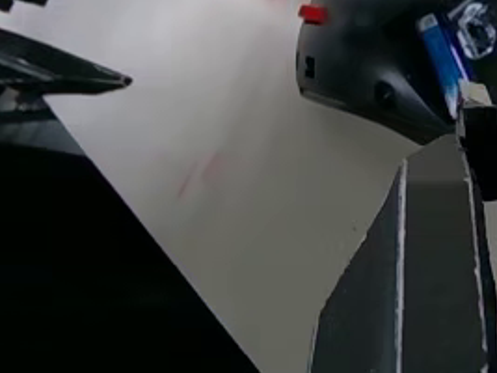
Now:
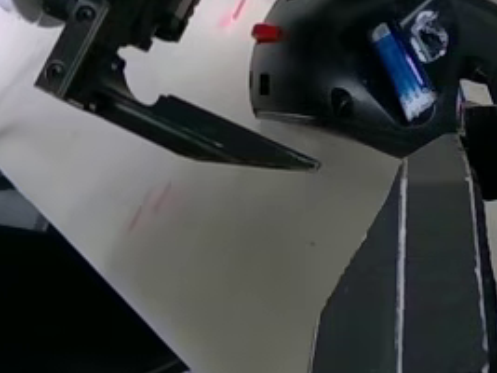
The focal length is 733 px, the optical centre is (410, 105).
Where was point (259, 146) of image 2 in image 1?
moved
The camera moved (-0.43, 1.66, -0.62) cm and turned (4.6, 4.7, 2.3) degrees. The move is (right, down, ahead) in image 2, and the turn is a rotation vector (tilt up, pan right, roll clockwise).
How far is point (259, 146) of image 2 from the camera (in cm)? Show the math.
In image 1: it moved, so can't triangulate
Estimated depth ≈ 21.9 cm
